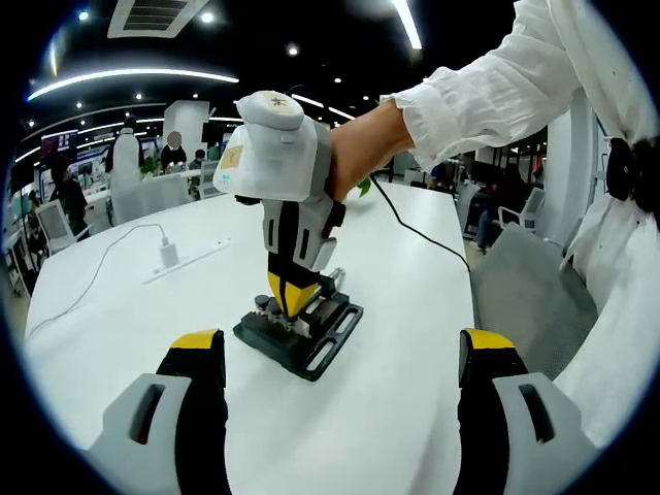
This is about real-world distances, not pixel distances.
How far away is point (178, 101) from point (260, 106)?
681.9 centimetres

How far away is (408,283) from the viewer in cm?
41.9

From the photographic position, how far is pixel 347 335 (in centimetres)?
27.9

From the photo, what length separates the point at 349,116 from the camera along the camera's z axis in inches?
230.13

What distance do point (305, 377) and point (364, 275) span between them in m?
0.260

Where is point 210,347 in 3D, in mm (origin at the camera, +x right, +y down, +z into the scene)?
(-56, 46, 75)

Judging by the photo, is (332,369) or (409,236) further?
(409,236)

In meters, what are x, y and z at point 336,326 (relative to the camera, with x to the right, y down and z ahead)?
(-0.003, 0.121, 0.294)

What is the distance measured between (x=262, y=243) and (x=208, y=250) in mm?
146

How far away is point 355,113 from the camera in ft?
18.930

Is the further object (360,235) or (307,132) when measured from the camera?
(360,235)

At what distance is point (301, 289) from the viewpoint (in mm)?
195

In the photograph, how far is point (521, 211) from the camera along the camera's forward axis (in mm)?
1873

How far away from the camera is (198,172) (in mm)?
2843

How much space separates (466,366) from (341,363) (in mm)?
197

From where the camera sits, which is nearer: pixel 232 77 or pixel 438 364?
pixel 438 364

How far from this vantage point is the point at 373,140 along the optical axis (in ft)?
0.548

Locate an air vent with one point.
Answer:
(155,13)
